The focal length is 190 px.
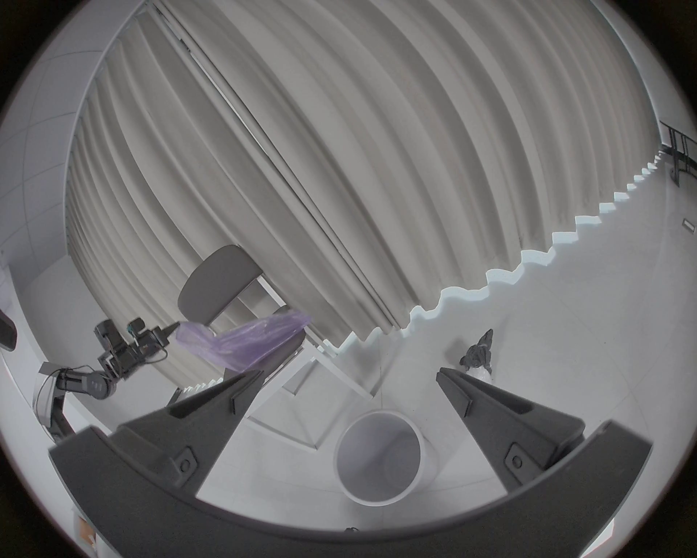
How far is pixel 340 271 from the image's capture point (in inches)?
29.35

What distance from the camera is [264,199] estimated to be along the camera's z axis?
650mm

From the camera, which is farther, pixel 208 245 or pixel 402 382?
pixel 208 245

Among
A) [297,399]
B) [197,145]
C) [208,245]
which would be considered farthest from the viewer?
[297,399]

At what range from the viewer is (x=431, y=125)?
448mm

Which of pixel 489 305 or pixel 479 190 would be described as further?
pixel 489 305

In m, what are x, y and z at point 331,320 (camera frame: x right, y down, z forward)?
(-0.086, 0.221, 0.990)

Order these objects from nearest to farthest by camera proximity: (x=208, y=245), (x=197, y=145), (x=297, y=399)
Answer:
1. (x=197, y=145)
2. (x=208, y=245)
3. (x=297, y=399)

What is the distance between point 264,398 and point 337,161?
2.587 ft

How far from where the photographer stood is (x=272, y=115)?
0.458m

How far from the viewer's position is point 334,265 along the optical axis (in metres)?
0.730

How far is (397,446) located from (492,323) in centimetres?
57.0

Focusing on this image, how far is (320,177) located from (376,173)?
190mm

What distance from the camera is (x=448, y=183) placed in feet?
1.709

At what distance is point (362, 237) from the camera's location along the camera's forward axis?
2.284ft

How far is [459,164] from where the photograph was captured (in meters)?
0.523

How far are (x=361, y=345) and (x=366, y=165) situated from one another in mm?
848

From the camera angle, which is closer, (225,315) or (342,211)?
(342,211)

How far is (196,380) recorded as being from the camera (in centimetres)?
171.6

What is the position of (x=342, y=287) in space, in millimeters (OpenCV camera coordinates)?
(-24, 39, 872)

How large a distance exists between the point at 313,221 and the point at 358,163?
0.822 ft

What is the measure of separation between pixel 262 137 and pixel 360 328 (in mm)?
922

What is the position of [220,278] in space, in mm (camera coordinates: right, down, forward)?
(-535, -6, 700)
